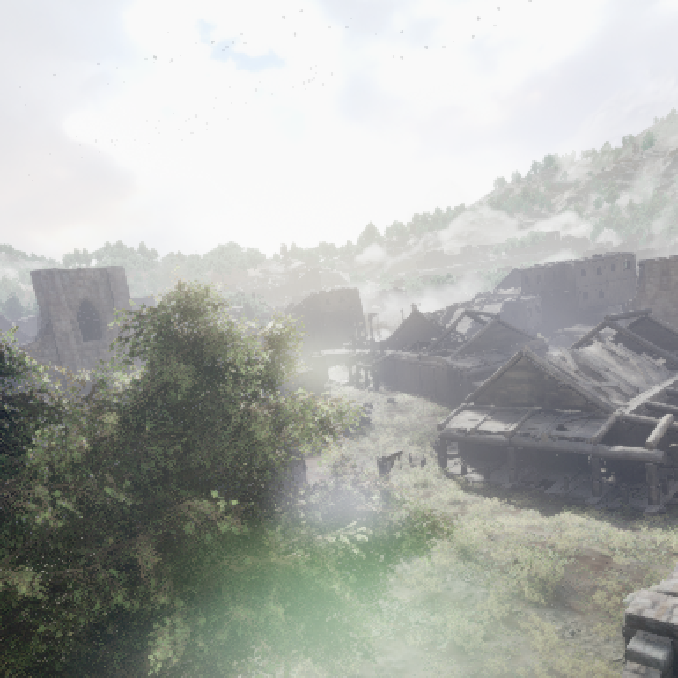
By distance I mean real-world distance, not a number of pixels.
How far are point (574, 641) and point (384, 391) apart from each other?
36516 millimetres

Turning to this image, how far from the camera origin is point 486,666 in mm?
13840

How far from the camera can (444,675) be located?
44.7 ft

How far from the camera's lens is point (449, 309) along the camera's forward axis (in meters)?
69.1

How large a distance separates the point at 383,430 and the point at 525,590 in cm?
2168

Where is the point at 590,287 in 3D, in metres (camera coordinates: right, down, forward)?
(30.30, -5.50, 69.96)

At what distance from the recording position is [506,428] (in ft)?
93.5

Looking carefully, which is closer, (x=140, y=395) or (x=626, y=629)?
(x=140, y=395)

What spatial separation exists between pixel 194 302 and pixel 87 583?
456 cm

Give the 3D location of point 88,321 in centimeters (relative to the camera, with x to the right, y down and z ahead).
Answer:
(-1940, -101, 4419)

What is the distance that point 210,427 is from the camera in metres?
8.35

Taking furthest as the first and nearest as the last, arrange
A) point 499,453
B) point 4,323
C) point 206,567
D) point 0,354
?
point 4,323, point 499,453, point 0,354, point 206,567

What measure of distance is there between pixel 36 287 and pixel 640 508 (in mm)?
37133

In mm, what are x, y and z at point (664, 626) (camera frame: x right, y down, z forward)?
(7773, 6879, 12606)

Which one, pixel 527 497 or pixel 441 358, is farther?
pixel 441 358

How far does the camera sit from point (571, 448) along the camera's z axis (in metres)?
25.7

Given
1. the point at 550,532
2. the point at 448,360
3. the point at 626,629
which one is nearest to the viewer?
the point at 626,629

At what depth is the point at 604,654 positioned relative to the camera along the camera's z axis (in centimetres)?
1430

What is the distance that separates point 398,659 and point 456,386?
101 feet

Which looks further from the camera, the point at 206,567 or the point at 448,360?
the point at 448,360

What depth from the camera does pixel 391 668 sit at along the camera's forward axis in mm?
13948

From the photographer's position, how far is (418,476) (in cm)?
3003

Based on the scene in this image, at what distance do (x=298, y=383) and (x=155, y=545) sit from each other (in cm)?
3575
